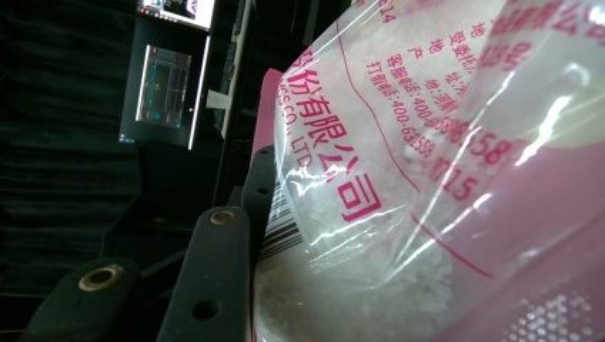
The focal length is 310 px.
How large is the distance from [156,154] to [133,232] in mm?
431

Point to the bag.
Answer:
(428, 164)

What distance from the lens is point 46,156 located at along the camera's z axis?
1.804m

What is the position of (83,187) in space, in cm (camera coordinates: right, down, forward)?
(-133.4, 9.9, 187.4)

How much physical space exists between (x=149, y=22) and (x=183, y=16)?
0.172 metres

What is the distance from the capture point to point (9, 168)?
1775 millimetres

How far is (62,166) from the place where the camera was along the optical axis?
1830mm

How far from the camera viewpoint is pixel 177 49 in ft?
5.234

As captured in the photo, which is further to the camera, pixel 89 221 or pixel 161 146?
pixel 89 221

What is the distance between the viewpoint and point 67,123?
1.799m

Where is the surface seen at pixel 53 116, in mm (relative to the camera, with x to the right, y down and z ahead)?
(-1441, -319, 1778)

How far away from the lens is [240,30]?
137.0 cm

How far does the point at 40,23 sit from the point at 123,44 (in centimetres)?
41.7

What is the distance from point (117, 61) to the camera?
1795 mm

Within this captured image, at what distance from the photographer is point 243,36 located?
4.015 feet

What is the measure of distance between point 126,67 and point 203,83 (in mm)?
558
